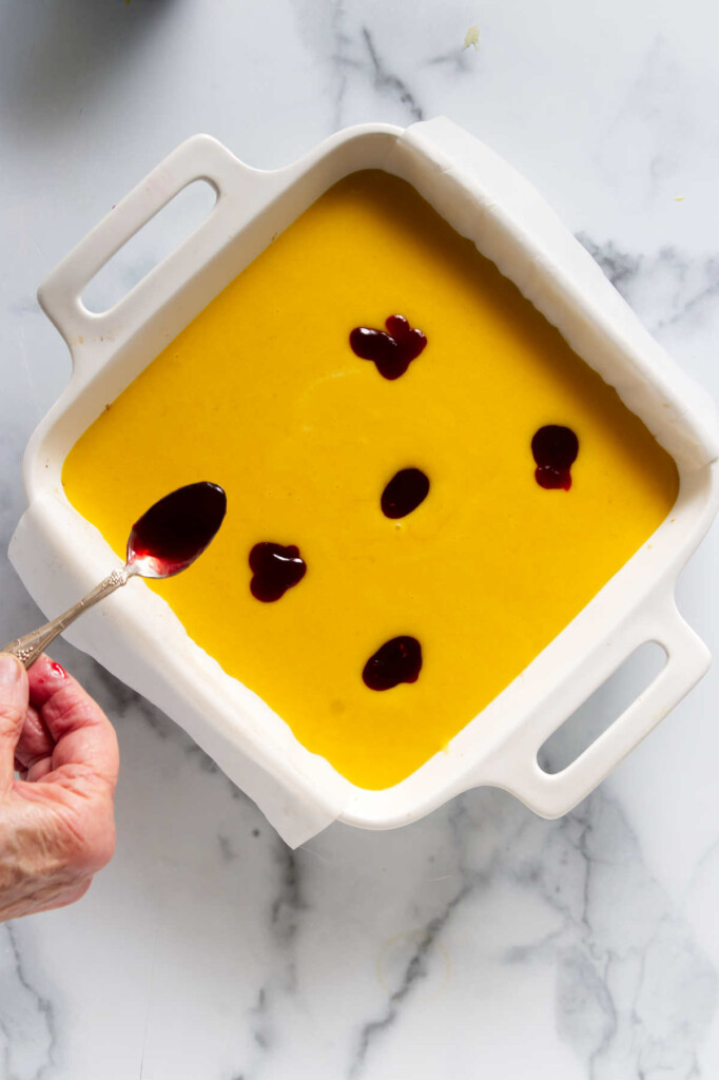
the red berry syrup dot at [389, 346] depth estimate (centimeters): 58.5
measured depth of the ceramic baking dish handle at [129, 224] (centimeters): 54.9
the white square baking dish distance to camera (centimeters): 56.4
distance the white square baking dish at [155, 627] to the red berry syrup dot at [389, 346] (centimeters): 15.2
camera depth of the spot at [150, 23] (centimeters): 60.8
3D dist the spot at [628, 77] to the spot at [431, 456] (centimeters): 19.3
